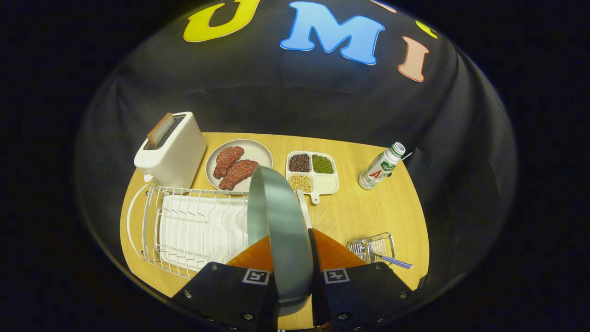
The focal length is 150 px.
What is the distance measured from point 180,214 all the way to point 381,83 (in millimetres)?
833

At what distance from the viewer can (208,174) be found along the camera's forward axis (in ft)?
1.203

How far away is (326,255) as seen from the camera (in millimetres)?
87

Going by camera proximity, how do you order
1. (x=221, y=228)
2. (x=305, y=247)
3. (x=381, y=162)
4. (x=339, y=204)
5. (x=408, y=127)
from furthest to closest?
(x=408, y=127) > (x=339, y=204) > (x=381, y=162) > (x=221, y=228) > (x=305, y=247)

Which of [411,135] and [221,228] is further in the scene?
[411,135]

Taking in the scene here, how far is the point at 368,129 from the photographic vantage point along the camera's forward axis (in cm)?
64.1

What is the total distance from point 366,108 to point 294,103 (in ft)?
0.986

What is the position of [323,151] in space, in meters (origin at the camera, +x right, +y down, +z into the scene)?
(0.085, -0.085, 0.521)

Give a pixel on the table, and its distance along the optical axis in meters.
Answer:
[359, 217], 0.387 meters

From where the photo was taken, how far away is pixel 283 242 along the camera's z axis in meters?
0.080

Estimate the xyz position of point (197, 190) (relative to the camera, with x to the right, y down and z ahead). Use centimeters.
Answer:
(-22.3, 4.5, 27.4)

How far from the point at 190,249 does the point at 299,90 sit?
0.648 meters

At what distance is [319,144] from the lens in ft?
1.770

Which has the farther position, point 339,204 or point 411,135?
point 411,135

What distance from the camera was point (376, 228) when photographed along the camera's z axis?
370mm

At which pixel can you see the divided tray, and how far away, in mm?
[313,172], 434 mm

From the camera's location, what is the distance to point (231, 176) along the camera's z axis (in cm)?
37.5

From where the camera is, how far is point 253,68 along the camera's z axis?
0.365 m

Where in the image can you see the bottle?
[382,166]

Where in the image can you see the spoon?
(394, 261)

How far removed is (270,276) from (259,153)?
42.6 cm

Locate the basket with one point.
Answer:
(373, 246)

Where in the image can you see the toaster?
(170, 150)
